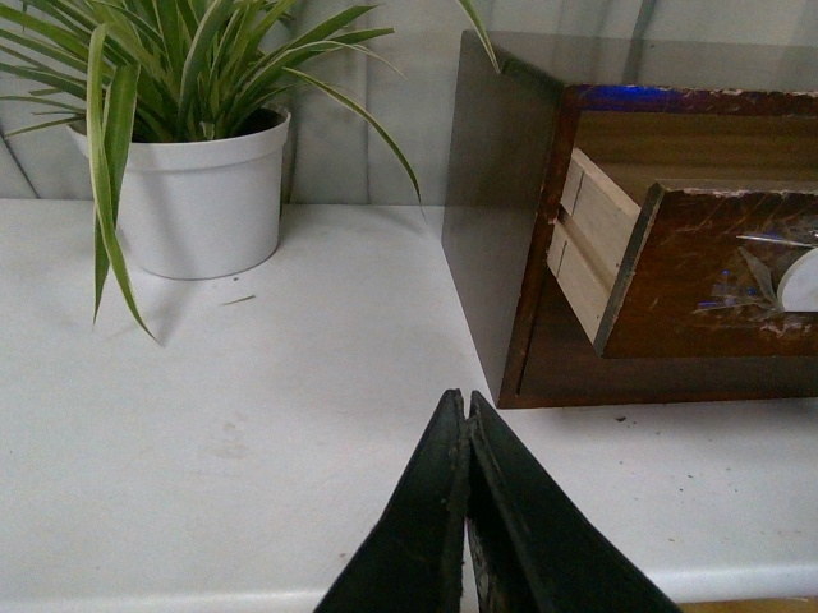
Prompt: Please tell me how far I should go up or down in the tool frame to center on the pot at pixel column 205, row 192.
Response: Move the gripper 50 mm down.

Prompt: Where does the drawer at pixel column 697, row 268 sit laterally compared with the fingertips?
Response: From here, 98 mm right.

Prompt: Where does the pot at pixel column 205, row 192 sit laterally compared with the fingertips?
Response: From here, 172 mm left.

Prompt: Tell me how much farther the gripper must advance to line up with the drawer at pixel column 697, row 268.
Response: Roughly 94 mm.

